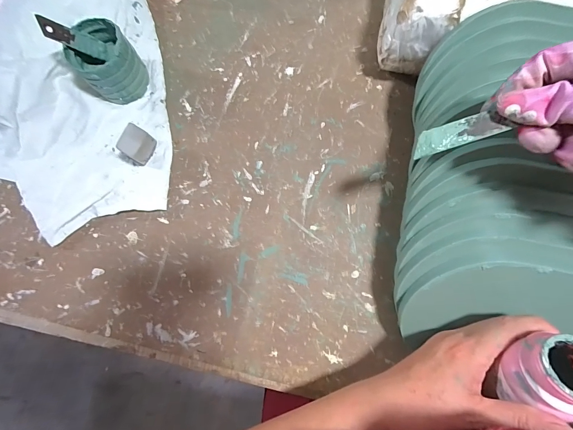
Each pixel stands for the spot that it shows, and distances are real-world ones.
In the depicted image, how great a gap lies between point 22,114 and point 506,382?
528 millimetres

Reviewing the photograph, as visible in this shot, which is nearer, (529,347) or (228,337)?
(529,347)

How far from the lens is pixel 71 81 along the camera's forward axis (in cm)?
36.6

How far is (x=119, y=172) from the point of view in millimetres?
352

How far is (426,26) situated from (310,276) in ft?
0.913

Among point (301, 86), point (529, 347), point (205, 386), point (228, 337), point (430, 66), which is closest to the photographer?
point (529, 347)

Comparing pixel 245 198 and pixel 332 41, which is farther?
pixel 332 41

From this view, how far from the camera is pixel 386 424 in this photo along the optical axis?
23.1 centimetres

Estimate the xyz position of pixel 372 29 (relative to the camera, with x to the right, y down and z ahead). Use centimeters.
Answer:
(11.2, -24.1, 39.4)

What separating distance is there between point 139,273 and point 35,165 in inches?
6.85

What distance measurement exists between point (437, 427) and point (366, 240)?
7.03 inches

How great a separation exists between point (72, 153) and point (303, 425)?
370 mm

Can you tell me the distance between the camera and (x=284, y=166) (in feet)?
1.187

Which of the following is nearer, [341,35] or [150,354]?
[150,354]

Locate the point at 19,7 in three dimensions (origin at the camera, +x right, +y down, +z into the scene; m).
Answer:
(-0.343, -0.266, 0.389)

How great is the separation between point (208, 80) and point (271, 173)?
5.71 inches

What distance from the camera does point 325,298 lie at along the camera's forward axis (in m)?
0.338

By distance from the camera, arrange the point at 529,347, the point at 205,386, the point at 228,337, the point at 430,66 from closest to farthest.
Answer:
the point at 529,347 < the point at 430,66 < the point at 228,337 < the point at 205,386

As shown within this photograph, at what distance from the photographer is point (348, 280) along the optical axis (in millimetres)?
340

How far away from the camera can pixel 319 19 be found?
39.5cm

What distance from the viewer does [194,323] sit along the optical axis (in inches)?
13.11

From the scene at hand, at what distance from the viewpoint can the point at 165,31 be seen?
0.391 metres

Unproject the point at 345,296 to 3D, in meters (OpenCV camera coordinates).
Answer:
(0.066, 0.090, 0.338)
